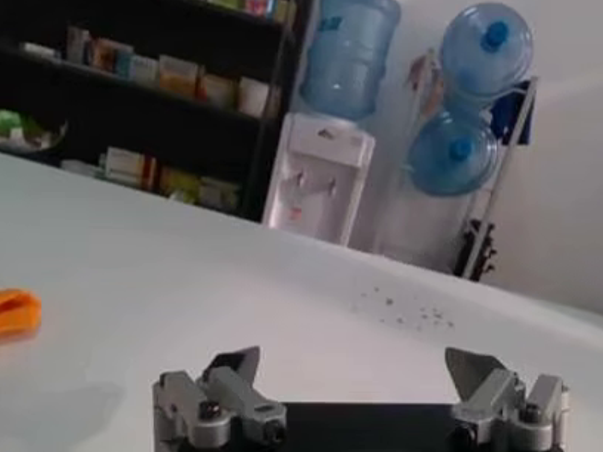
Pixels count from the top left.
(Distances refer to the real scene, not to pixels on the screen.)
Question: Between the spot at pixel (377,271) and the spot at pixel (5,179), what's the distance?
Answer: About 0.48 metres, straight-line.

Question: I want to know how far the spot at pixel (194,3) is from the camera.
Answer: Depth: 1.66 metres.

Question: Does the spot at pixel (235,16) sit beyond the 1 metre mark from the camera? Write 1 for yes and 0 for no.
Answer: 1

Question: Compared with the spot at pixel (5,179), is the spot at pixel (178,9) closer to the camera? Write 1 for yes and 0 for no.
Answer: 0

Question: Camera-to-spot at pixel (318,130) range?
Answer: Maybe 1.54 metres.

Question: How far from the camera would you say the spot at pixel (491,268) is?
Answer: Depth: 1.87 metres.

Question: depth from camera for the spot at pixel (377,271)
Answer: Looks like 0.63 metres.

